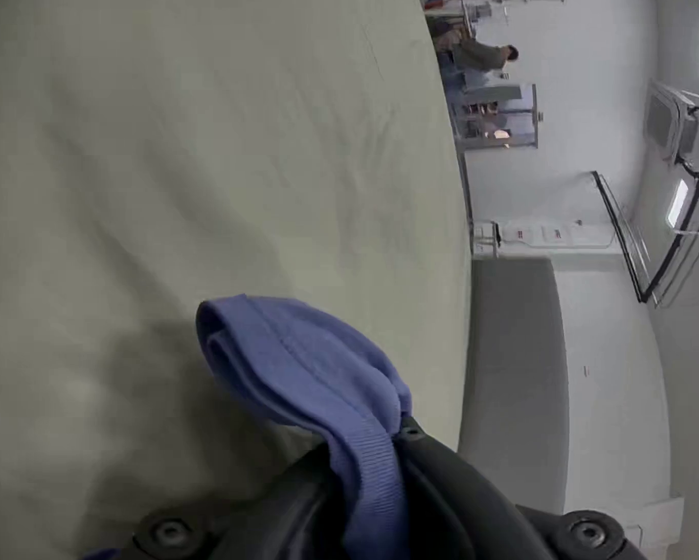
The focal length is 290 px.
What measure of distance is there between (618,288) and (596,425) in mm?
3788

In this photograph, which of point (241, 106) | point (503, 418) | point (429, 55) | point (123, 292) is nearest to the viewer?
point (123, 292)

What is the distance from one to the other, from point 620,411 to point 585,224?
5.288m

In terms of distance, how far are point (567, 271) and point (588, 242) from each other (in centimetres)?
103.9

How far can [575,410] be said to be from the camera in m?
4.652

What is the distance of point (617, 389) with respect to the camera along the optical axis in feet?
14.471

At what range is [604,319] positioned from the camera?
538.0cm

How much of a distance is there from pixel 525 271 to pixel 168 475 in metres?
1.748

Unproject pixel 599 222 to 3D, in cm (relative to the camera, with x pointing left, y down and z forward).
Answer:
(-725.5, -175.7, 632.8)

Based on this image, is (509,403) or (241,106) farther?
(509,403)

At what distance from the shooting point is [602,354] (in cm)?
498.5

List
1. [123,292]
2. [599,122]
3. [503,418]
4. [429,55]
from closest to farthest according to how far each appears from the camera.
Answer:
[123,292]
[429,55]
[503,418]
[599,122]

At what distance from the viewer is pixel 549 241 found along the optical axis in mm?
6742

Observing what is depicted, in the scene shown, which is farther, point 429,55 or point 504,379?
point 504,379

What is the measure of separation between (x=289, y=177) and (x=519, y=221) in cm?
899.4

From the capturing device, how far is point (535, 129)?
536.8cm

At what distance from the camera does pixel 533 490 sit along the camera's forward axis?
0.799 metres

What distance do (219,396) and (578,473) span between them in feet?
23.652

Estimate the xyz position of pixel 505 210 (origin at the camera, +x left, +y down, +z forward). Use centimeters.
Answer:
(-441.9, -204.0, 738.3)

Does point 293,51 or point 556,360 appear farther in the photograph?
point 556,360

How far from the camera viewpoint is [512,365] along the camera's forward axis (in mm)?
1167

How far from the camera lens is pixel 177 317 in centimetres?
11.7

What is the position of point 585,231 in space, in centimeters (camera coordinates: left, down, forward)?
(-668.1, -146.2, 639.9)
